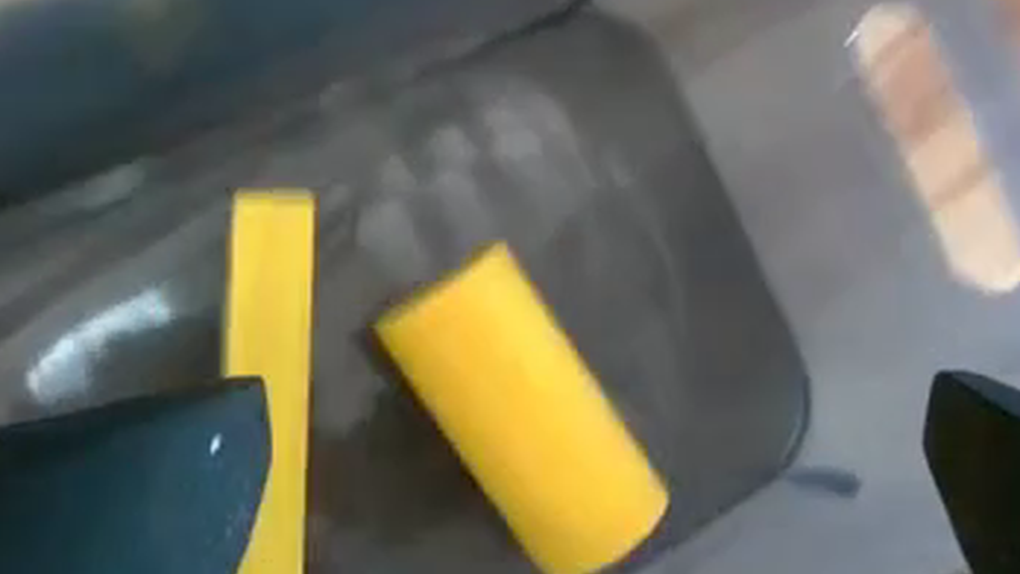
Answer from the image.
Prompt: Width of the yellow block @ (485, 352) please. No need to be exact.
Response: 3 centimetres.

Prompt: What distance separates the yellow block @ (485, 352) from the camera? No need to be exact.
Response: 17 centimetres.

